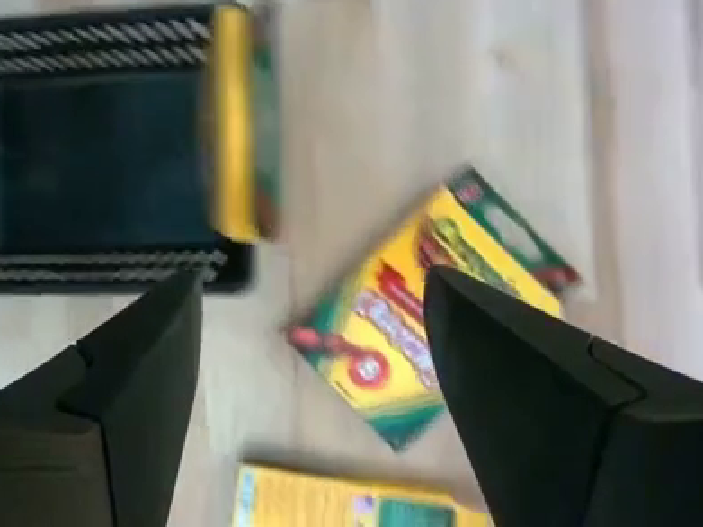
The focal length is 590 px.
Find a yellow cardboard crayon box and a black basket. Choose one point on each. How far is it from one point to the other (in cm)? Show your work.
Yellow cardboard crayon box: pixel (362, 339), depth: about 26.1 cm
Black basket: pixel (49, 175), depth: about 29.1 cm
Difference across the image: about 16.8 cm
Depth difference = 29.1 - 26.1 = 3.0 cm
Distance = sqrt(difference across the image^2 + depth difference^2) = sqrt(16.8^2 + 3.0^2) = 17.1 cm
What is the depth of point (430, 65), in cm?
26.5
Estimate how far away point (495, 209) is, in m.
0.258
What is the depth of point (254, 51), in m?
0.189
